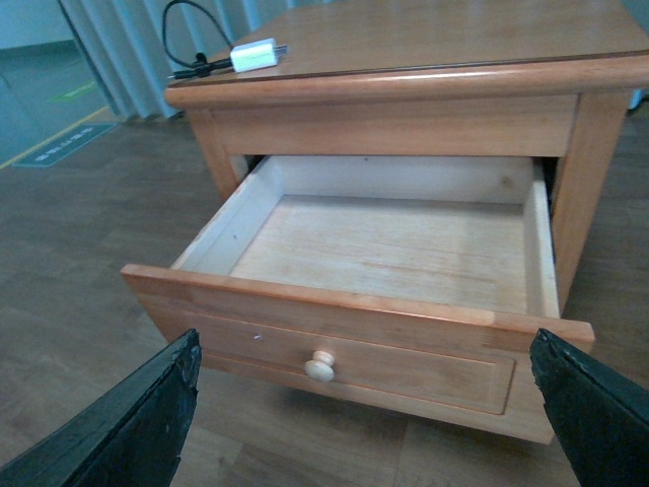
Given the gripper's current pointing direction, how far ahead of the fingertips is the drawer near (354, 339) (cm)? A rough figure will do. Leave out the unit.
16
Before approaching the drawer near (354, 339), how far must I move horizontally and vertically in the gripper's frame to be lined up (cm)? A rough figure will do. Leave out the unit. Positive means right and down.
[1, 15]
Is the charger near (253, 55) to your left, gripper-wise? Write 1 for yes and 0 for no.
1
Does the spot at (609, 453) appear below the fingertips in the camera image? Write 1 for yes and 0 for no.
1
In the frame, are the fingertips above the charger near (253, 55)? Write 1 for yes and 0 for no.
0
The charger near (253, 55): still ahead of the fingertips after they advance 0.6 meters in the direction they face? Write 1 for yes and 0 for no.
0
